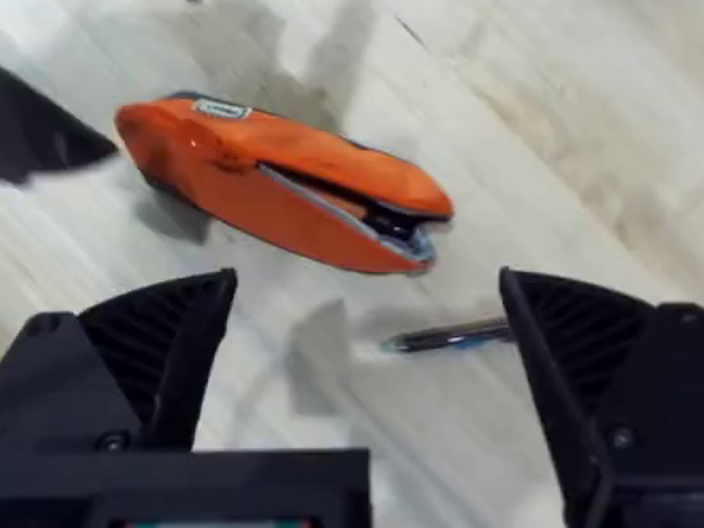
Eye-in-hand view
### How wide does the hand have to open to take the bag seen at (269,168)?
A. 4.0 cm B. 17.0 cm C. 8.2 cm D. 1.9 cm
C. 8.2 cm

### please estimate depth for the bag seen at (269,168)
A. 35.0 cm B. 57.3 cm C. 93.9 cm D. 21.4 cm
A. 35.0 cm

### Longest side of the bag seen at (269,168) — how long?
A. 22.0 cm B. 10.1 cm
A. 22.0 cm

